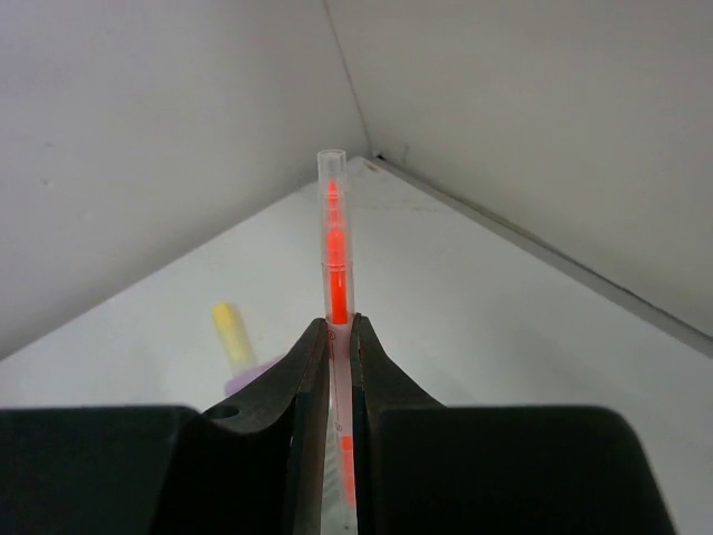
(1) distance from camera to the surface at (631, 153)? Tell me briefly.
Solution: Looks like 13.7 inches.
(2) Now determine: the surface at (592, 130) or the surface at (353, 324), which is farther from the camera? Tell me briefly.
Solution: Probably the surface at (592, 130).
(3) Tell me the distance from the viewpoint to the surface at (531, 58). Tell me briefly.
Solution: 14.9 inches from the camera.
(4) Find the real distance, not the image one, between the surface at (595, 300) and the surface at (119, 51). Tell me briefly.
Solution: That's roughly 24.5 inches.
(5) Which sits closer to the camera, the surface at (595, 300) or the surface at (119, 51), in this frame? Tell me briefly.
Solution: The surface at (595, 300) sits closer.
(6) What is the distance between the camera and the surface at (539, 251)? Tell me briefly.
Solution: 19.2 inches from the camera.
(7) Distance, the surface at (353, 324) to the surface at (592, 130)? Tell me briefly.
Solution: Straight line: 13.2 inches.
